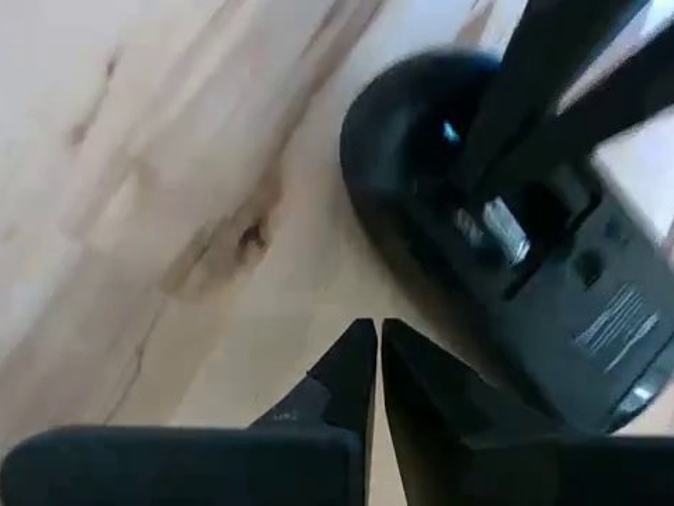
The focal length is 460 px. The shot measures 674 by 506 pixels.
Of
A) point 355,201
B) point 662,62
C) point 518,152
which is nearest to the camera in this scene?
point 662,62

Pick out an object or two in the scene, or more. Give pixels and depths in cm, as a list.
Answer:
- upturned mouse (514, 267): 11.1 cm

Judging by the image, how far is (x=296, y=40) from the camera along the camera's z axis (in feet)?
0.414

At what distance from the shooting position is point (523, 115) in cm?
9.1

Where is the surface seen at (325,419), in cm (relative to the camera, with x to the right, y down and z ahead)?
(-0.2, 2.2, 6.0)

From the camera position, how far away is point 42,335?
9.4cm

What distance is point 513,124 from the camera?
9.2 centimetres

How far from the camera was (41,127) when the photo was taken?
0.321 feet

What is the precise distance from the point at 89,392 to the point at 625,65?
12.1 centimetres

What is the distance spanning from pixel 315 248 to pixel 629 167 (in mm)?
137

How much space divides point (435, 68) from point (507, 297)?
0.194 ft

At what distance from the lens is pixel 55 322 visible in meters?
0.095

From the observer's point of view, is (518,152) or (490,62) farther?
(490,62)

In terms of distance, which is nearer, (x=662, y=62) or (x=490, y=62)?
(x=662, y=62)

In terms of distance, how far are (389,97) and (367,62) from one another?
0.031 meters

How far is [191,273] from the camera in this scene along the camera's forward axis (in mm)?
108

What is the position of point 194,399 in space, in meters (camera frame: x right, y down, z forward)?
(-0.034, 0.035, 0.105)

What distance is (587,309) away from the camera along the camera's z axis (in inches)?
4.50
